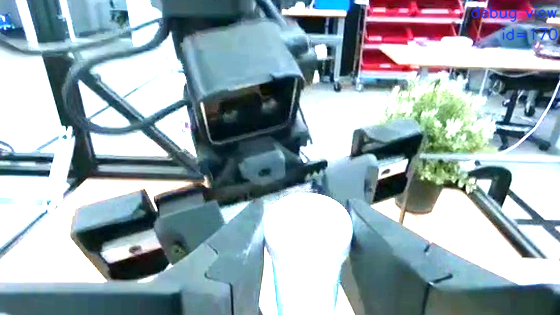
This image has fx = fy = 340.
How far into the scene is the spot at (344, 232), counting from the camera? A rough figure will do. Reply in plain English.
I'd estimate 0.10 metres.
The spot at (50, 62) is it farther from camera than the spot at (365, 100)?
No
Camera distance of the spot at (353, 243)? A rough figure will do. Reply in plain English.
It's 0.09 metres away.
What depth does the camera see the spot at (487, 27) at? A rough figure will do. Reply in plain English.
Looks like 3.51 metres.
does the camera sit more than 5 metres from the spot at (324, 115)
No
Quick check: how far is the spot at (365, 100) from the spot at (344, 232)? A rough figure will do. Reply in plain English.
Straight line: 3.73 metres.
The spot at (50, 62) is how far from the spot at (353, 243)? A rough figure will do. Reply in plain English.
~0.62 metres
